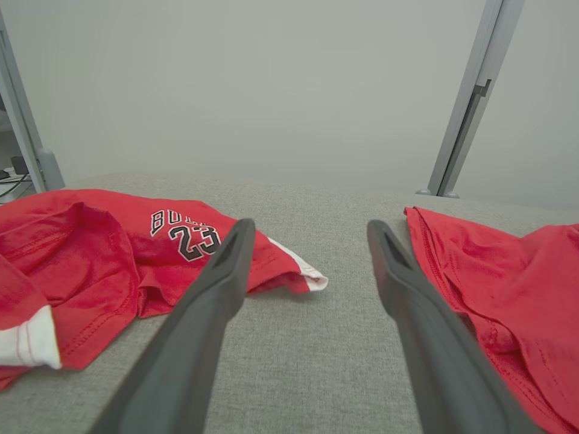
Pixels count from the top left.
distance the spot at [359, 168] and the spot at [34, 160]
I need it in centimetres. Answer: approx. 83.7 centimetres
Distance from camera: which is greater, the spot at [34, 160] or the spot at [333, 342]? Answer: the spot at [34, 160]
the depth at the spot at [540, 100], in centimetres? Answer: approx. 55.4 centimetres
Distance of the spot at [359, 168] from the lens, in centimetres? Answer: approx. 69.7 centimetres
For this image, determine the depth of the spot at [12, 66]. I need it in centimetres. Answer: approx. 68.4 centimetres
